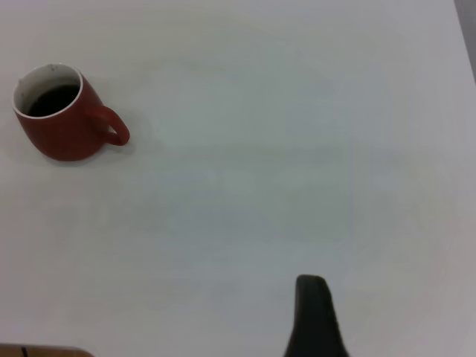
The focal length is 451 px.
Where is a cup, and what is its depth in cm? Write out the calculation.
Location: (63, 125)
Endpoints: (33, 145), (96, 92)
Span in pixels = √((96 − 33)² + (145 − 92)²) = 82 px
Actual span ≈ 9.8 cm
Distance from the camera = focal length × actual span ÷ span in pixels = 451 × 9.8 ÷ 82 = 53.9 cm
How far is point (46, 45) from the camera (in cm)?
66.7
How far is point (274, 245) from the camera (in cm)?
51.2
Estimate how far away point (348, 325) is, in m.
0.469
